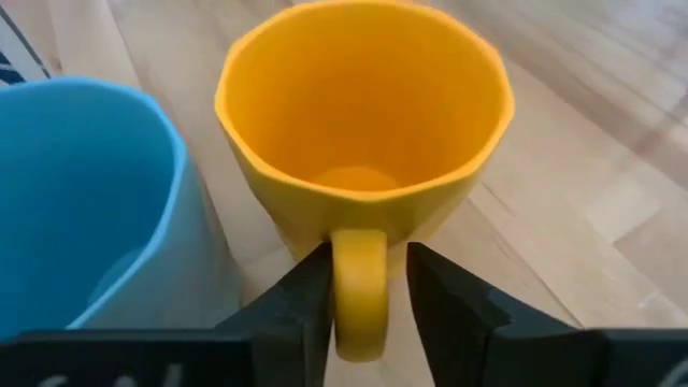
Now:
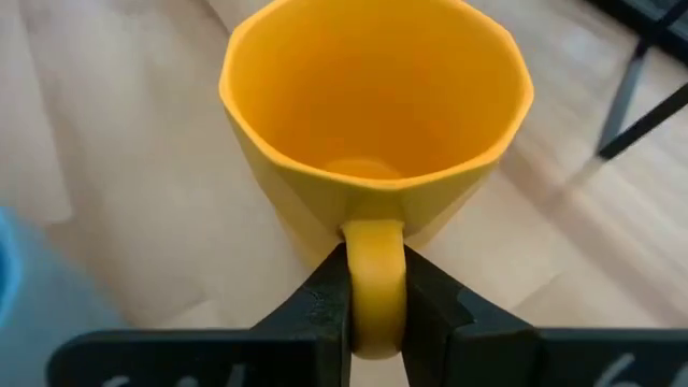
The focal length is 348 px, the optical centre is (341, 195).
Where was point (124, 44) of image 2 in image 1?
[198, 21]
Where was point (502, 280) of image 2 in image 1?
[600, 215]
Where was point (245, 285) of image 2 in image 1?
hidden
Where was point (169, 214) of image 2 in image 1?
hidden
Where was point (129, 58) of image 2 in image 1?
[204, 32]
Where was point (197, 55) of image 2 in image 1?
hidden
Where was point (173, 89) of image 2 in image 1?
hidden
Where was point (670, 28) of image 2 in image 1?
out of view
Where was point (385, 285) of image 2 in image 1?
moved
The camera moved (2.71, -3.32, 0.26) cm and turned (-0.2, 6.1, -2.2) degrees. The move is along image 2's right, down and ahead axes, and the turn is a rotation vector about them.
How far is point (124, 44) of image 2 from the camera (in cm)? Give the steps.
Match in image 1: (198, 21)
Lens distortion: small
With the camera's turn undone = (198, 21) rotated by (0.2, -6.1, 2.2) degrees = (160, 4)
Parallax in y = 4 - 44 = -40 px
Pixels from centre = 4 - 195 = -191 px
Depth = (focal length * move down - pixels from centre * move ahead) / parallax = (348 * (-3.32) - (-191) * 0.26) / (-40) = (-1155.36 - (-49.66)) / (-40) = -1105.7 / (-40) = 27.6 cm
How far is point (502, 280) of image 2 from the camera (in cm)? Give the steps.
Match in image 1: (600, 215)
Lens distortion: small
With the camera's turn undone = (600, 215) rotated by (0.2, -6.1, 2.2) degrees = (546, 221)
Parallax in y = 221 - 280 = -59 px
Pixels from centre = 221 - 195 = 26 px
Depth = (focal length * move down - pixels from centre * move ahead) / parallax = (348 * (-3.32) - 26 * 0.26) / (-59) = (-1155.36 - 6.76) / (-59) = -1162.12 / (-59) = 19.7 cm
